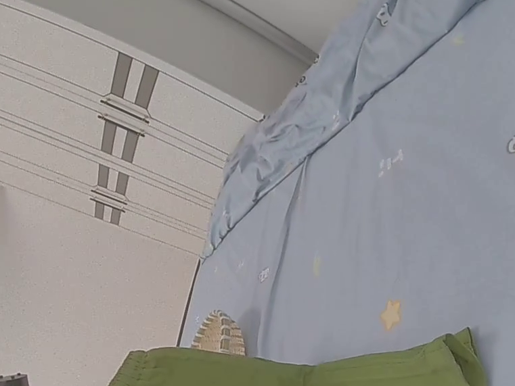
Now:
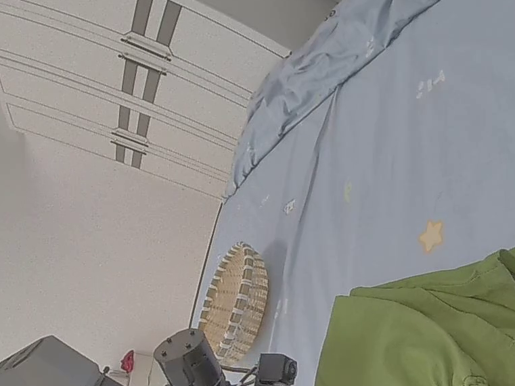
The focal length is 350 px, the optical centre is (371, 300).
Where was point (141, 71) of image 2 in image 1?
[120, 132]
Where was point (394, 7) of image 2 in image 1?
[357, 82]
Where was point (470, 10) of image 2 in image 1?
[425, 88]
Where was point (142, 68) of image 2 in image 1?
[121, 129]
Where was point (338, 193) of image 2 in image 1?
[307, 266]
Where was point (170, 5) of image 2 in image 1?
[148, 70]
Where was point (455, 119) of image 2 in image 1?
[411, 201]
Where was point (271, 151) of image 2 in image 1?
[245, 216]
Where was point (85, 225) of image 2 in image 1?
[64, 280]
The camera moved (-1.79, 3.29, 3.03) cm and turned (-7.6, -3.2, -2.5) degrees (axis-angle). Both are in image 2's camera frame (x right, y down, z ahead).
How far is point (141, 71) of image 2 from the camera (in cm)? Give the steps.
Same point in image 1: (120, 132)
Lens distortion: too large to triangulate
Depth by eye ≈ 127.9 cm
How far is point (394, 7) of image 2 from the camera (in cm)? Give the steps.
Same point in image 1: (357, 82)
Lens distortion: too large to triangulate
Depth by eye ≈ 53.1 cm
